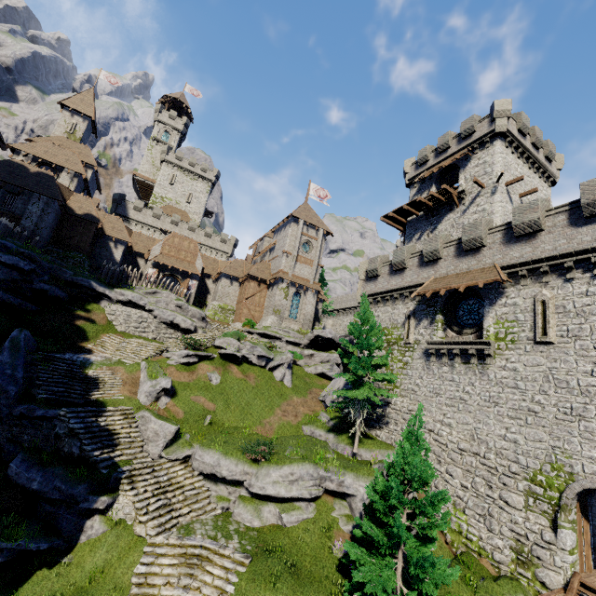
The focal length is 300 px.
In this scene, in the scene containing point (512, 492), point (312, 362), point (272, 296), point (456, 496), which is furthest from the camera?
point (272, 296)

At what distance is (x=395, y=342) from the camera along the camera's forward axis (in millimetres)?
23234

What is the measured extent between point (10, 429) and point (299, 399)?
61.6 ft

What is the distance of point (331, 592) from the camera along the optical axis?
11297 mm

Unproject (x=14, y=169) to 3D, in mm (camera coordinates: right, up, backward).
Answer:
(-26183, 11909, -27516)

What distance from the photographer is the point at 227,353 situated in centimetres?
2542

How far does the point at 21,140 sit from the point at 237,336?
90794mm

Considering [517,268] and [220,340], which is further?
[220,340]

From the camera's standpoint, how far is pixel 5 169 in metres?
27.0

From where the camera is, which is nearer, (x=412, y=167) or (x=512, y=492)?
(x=512, y=492)

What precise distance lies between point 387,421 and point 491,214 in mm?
19102

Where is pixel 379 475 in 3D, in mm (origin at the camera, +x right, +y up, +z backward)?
(3326, -7241, -12164)

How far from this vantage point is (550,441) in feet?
44.7

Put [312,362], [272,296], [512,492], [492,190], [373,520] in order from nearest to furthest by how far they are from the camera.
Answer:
[373,520] < [512,492] < [492,190] < [312,362] < [272,296]

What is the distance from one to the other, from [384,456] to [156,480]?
42.8 feet

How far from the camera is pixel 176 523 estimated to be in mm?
13516

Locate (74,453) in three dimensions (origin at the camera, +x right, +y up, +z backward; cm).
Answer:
(-1055, -738, -1409)

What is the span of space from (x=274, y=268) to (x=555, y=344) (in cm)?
3197

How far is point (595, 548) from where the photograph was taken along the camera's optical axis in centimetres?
1644

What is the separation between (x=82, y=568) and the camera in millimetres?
11594

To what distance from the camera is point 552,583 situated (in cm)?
1202

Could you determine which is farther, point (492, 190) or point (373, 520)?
point (492, 190)

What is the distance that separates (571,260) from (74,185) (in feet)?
148
